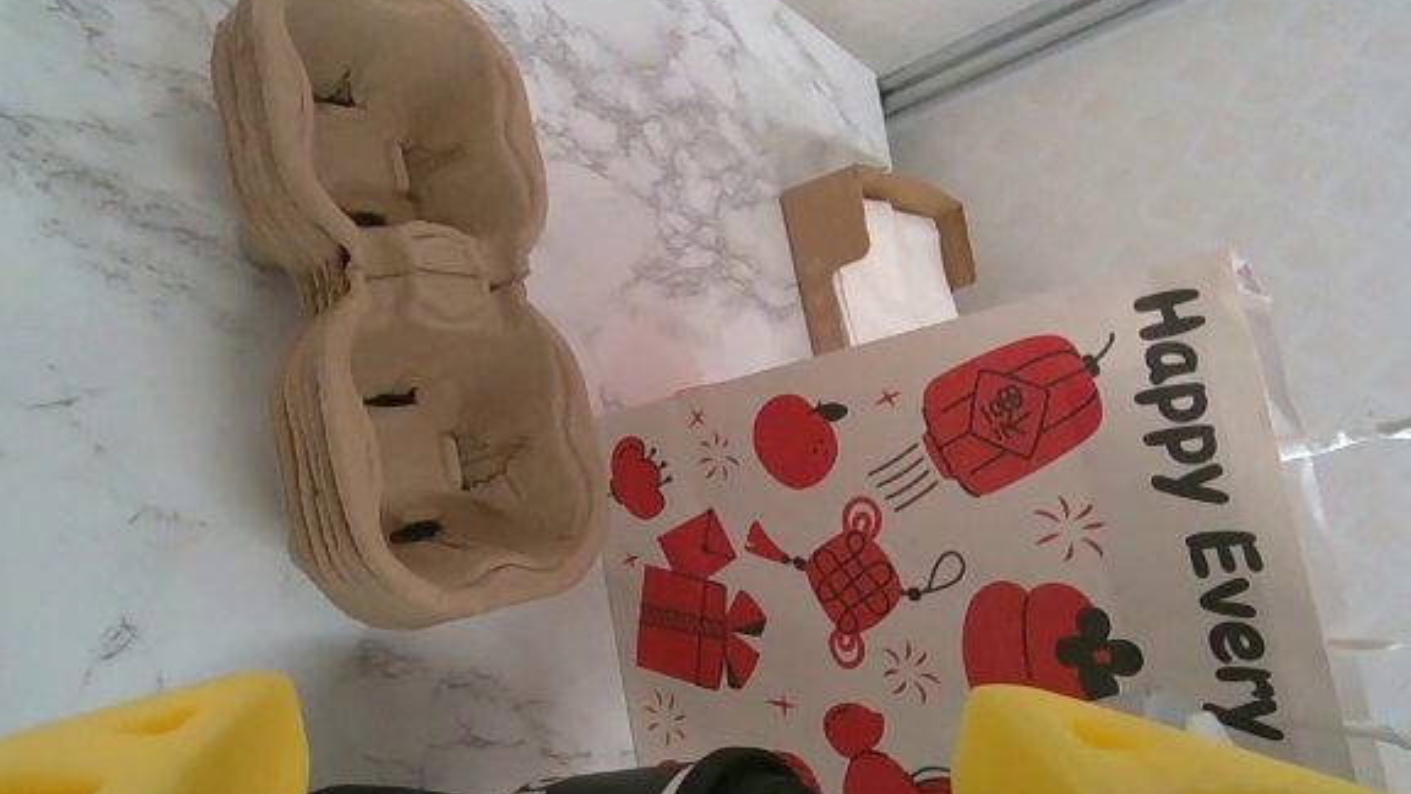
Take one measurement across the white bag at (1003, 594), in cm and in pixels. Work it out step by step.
True size ≈ 26.4 cm
Edges: (628, 695), (1294, 517)
Size in the image = sqrt((1294 - 628)^2 + (695 - 517)^2) = 689 px
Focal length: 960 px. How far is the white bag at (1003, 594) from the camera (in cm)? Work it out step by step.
Distance = focal length * true size / size in the image = 960 * 26.4 / 689 = 36.8 cm
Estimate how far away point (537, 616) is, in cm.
40.4
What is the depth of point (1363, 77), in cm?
67.6
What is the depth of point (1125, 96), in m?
0.778
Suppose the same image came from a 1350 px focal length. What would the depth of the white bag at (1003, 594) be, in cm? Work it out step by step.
Distance = focal length * true size / size in the image = 1350 * 26.4 / 689 = 51.7 cm
